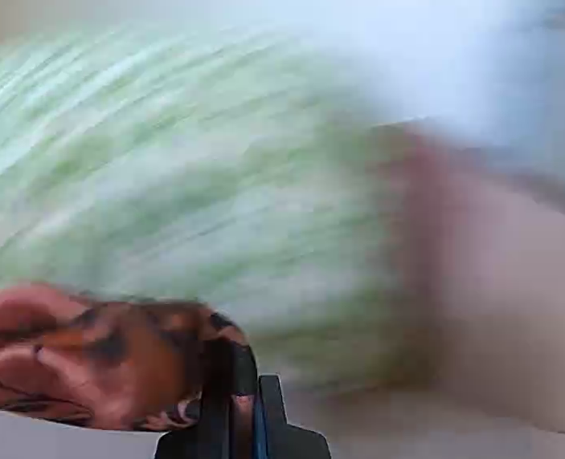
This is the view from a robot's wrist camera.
> Answer this for the image: the point at x=235, y=257 closer to the camera than the point at x=420, y=317? Write 1 for yes and 0 for no.
1
> Which is further off, the point at x=317, y=133 or the point at x=309, y=20?
I think the point at x=309, y=20.
> what is distance of the point at x=8, y=117 to the camera
Give it in inches.
12.1 in, roughly.
> Is it the case that the point at x=303, y=226 is closer to the camera than the point at x=439, y=107? Write 1 for yes and 0 for no.
1
> How far is the point at x=317, y=133 located from the point at x=439, y=107 in inches?
Around 13.2 in.
